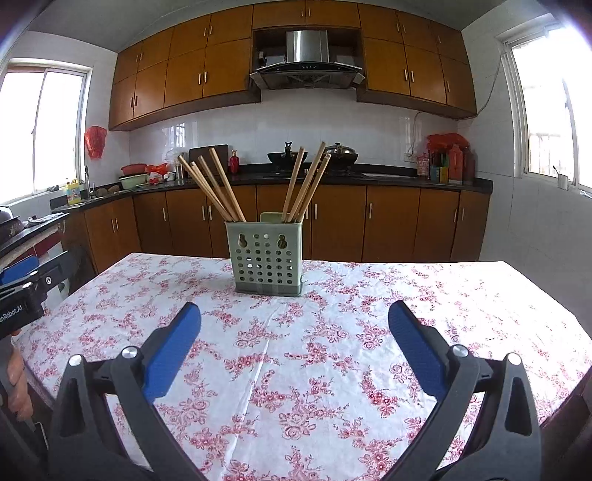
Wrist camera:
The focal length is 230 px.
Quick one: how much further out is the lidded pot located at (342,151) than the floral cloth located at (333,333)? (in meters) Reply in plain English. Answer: 1.24 meters, approximately.
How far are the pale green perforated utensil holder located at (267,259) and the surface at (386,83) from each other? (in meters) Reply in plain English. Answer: Looks like 1.75 meters.
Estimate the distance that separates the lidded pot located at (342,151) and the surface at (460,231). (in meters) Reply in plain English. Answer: Close to 1.14 meters.
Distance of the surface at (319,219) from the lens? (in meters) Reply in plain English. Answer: The depth is 1.54 meters.
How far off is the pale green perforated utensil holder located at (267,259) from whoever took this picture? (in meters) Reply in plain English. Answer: Estimated at 0.39 meters.
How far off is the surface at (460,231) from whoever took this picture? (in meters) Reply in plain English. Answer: Estimated at 1.48 meters.
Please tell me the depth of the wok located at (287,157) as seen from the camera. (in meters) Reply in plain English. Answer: It's 1.56 meters away.
